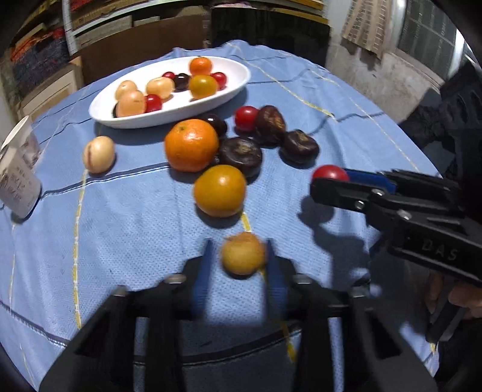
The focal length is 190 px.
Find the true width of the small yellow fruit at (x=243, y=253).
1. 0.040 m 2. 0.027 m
2
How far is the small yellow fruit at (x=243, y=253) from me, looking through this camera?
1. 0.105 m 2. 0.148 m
1
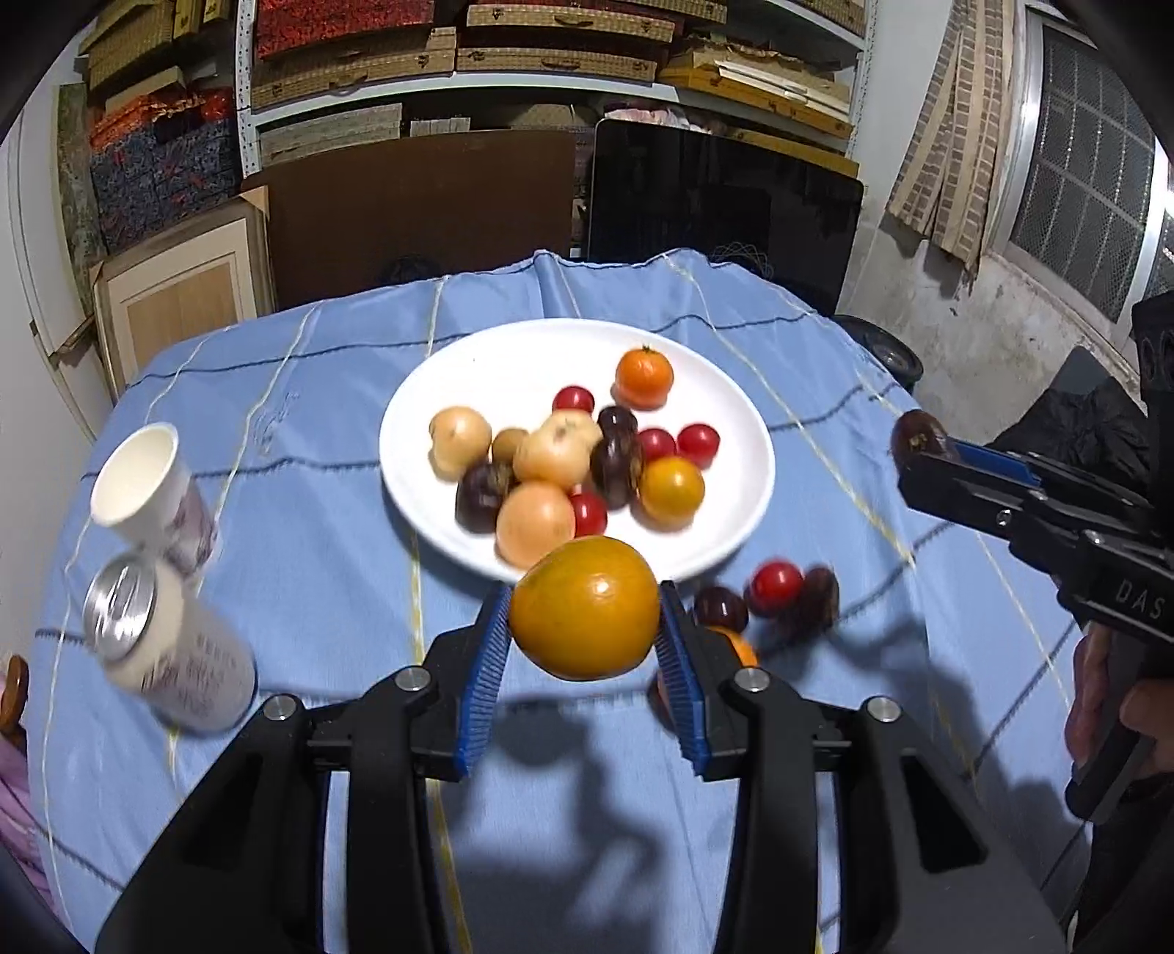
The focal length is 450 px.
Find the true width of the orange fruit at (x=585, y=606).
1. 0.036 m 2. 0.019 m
1
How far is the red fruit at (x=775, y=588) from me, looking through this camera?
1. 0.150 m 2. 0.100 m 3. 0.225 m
3
